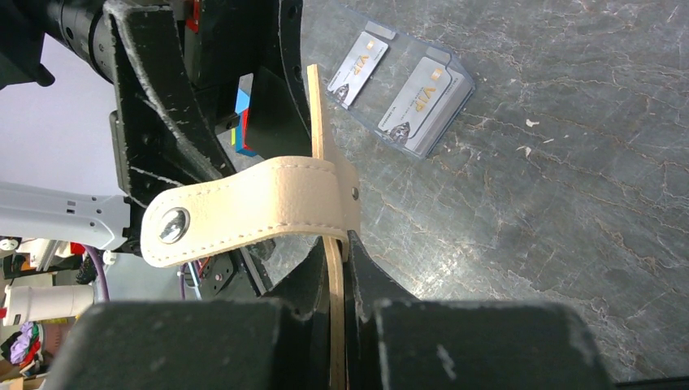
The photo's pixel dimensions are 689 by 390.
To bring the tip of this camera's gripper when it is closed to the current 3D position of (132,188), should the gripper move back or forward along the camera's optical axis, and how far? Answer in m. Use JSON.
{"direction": "forward", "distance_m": 0.025}

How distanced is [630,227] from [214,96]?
29.4cm

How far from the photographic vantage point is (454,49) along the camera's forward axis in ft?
1.197

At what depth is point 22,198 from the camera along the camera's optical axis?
384mm

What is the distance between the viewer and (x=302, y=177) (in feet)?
0.293

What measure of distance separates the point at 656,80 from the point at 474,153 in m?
0.138

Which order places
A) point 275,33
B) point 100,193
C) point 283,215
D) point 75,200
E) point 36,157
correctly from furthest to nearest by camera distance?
1. point 100,193
2. point 36,157
3. point 75,200
4. point 275,33
5. point 283,215

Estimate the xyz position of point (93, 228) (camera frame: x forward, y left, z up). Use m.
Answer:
(0.428, 0.307, -0.040)

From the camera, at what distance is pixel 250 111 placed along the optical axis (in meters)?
0.226

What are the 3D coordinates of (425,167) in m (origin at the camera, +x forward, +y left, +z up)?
(0.363, -0.085, 0.030)

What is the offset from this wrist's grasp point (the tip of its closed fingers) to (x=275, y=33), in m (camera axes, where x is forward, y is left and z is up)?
(0.040, 0.035, 0.105)

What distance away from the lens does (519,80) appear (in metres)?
0.318

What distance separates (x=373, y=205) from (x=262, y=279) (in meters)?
0.209

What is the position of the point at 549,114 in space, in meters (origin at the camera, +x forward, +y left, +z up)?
(0.296, -0.176, 0.069)

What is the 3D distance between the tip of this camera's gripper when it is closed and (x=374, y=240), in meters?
0.242

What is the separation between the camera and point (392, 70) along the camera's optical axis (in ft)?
1.357

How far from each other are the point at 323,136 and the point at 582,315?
0.851 feet

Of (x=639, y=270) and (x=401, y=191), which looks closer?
(x=639, y=270)

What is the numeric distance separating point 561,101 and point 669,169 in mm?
91

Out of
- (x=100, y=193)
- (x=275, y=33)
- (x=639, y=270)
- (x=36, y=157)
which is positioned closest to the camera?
(x=275, y=33)

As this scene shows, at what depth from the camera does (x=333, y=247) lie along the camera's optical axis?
10.5 cm

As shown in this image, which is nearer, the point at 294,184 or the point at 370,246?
the point at 294,184

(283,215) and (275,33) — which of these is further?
(275,33)

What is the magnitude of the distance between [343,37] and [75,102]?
521 millimetres

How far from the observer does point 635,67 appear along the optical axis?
264 millimetres

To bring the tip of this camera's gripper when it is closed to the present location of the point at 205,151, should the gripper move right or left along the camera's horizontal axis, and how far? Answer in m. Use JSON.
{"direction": "left", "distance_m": 0.060}

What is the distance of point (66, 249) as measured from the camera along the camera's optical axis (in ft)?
3.665
